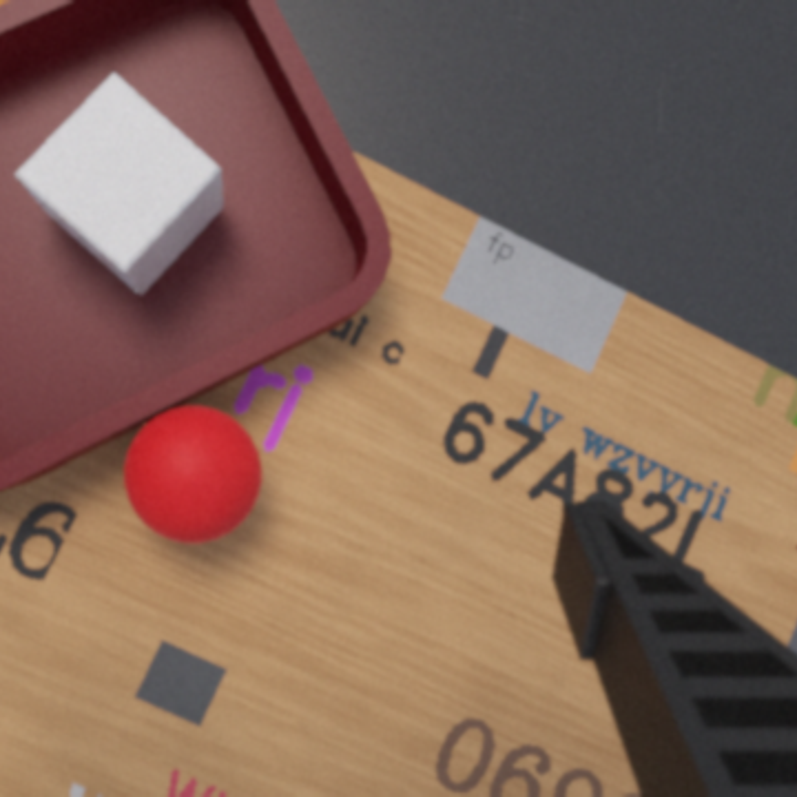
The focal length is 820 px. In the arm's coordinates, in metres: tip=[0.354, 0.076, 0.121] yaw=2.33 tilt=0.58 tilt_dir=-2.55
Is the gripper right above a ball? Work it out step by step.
Ball: at (193, 474)
Spot straight below the gripper: (257, 497)
Offset right in the image ≈ -0.018 m
Offset up in the image ≈ 0.007 m
Image right, in the arm's axes = (cos(yaw), sin(yaw)) = (cos(2.33), sin(2.33)) = (-0.688, 0.725)
Image up, in the arm's axes = (-sin(yaw), cos(yaw)) = (-0.725, -0.688)
Move = offset right × image right + offset up × image up = -0.018 × (-0.688, 0.725) + 0.007 × (-0.725, -0.688) = (0.007, -0.018) m
Target = tip + move = (0.354, 0.076) + (0.007, -0.018) = (0.361, 0.058) m
Distance to move = √(0.007² + (-0.018)²) = 0.019 m
Lined up (within 0.02 m)? 0.019 < 0.02, so yes
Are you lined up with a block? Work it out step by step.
Block: at (125, 184)
Spot straight below the gripper: (257, 497)
Offset right in the image ≈ -0.035 m
Offset up in the image ≈ 0.085 m
Image right, in the arm's axes = (cos(yaw), sin(yaw)) = (cos(2.33), sin(2.33)) = (-0.688, 0.725)
Image up, in the arm's axes = (-sin(yaw), cos(yaw)) = (-0.725, -0.688)
Move = offset right × image right + offset up × image up = -0.035 × (-0.688, 0.725) + 0.085 × (-0.725, -0.688) = (-0.038, -0.084) m
Target = tip + move = (0.354, 0.076) + (-0.038, -0.084) = (0.316, -0.008) m
Distance to move = √((-0.038)² + (-0.084)²) = 0.092 m
Lined up (within 0.02 m)? 0.092 ≥ 0.02, so no
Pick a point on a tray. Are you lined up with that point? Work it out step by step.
Tray: at (7, 284)
Spot straight below the gripper: (257, 497)
Offset right in the image ≈ -0.077 m
Offset up in the image ≈ 0.064 m
Image right, in the arm's axes = (cos(yaw), sin(yaw)) = (cos(2.33), sin(2.33)) = (-0.688, 0.725)
Image up, in the arm's axes = (-sin(yaw), cos(yaw)) = (-0.725, -0.688)
Move = offset right × image right + offset up × image up = -0.077 × (-0.688, 0.725) + 0.064 × (-0.725, -0.688) = (0.007, -0.100) m
Target = tip + move = (0.354, 0.076) + (0.007, -0.100) = (0.361, -0.024) m
Distance to move = √(0.007² + (-0.100)²) = 0.100 m
Lined up (within 0.02 m)? 0.100 ≥ 0.02, so no
